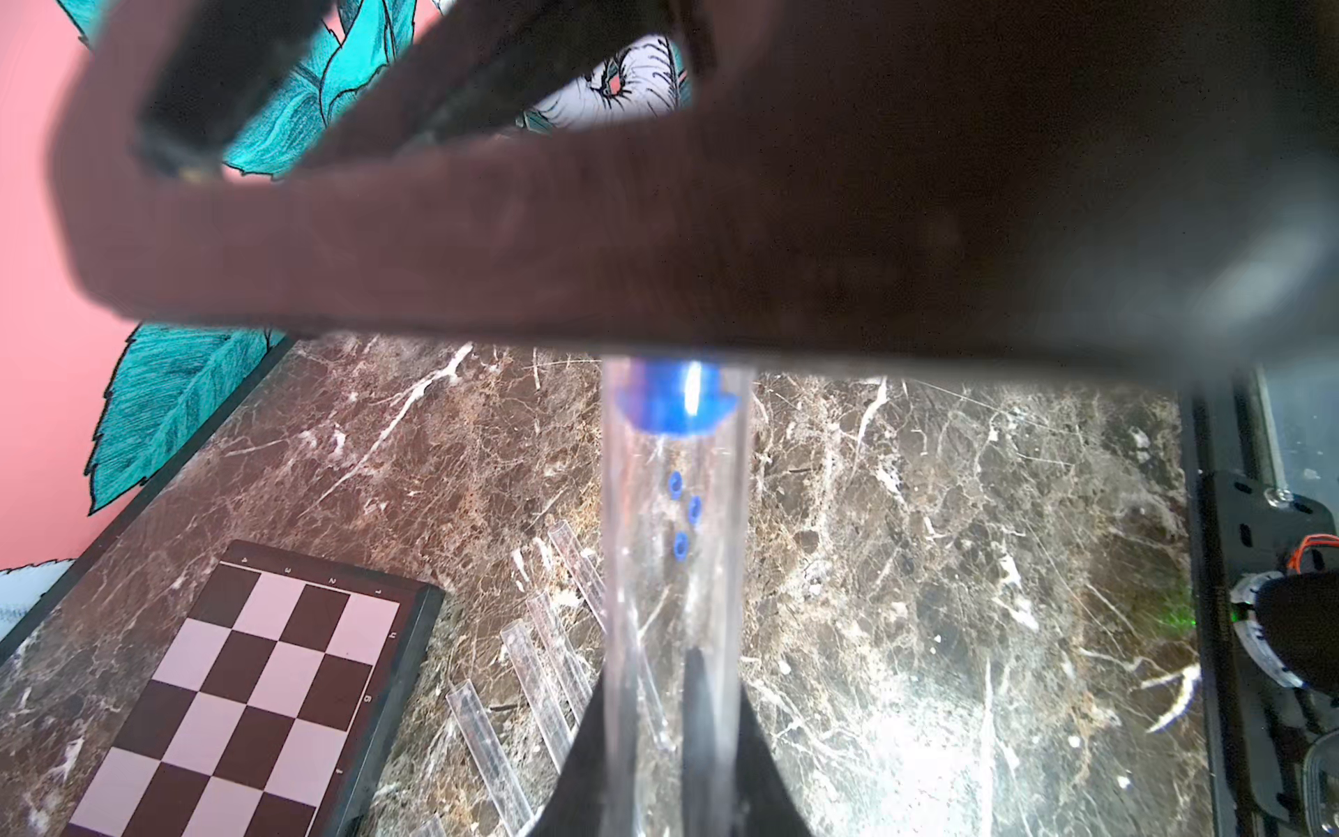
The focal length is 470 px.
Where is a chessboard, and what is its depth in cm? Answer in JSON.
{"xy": [258, 730], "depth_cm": 26.3}
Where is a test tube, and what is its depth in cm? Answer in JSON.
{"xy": [485, 748], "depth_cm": 28.0}
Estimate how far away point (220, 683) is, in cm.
27.4
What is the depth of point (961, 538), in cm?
33.3
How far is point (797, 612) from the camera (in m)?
0.313
